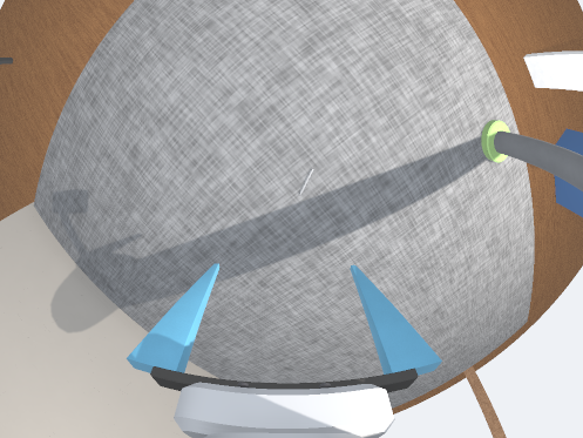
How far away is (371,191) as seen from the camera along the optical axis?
1.287ft

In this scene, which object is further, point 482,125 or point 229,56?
point 482,125

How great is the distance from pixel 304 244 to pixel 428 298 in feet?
1.227

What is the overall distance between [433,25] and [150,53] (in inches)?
20.28

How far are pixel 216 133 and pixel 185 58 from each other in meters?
0.150

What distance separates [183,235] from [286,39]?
405 mm

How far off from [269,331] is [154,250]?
34.1 centimetres

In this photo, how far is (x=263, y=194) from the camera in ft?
1.297

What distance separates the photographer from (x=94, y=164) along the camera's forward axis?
364 mm

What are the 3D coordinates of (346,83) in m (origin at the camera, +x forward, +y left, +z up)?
(0.319, -0.088, 0.215)

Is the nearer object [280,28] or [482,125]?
[280,28]

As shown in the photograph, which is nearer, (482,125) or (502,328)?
(482,125)

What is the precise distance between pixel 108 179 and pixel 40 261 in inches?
14.82

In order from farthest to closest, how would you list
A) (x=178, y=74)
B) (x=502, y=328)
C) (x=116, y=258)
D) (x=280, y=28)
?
(x=502, y=328), (x=116, y=258), (x=178, y=74), (x=280, y=28)

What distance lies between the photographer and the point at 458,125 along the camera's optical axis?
1.098 feet

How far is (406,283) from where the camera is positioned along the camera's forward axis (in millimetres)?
479

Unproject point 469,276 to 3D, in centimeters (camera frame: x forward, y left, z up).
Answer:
(48.0, -48.0, -15.5)

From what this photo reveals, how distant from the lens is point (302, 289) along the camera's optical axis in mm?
480

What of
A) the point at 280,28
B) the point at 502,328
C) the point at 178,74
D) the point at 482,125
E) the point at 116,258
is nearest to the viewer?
the point at 280,28

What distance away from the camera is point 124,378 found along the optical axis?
404 millimetres

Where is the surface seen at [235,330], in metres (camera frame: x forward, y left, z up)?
(0.541, 0.146, -0.290)

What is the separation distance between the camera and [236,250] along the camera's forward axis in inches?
17.38

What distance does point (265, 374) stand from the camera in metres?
0.636
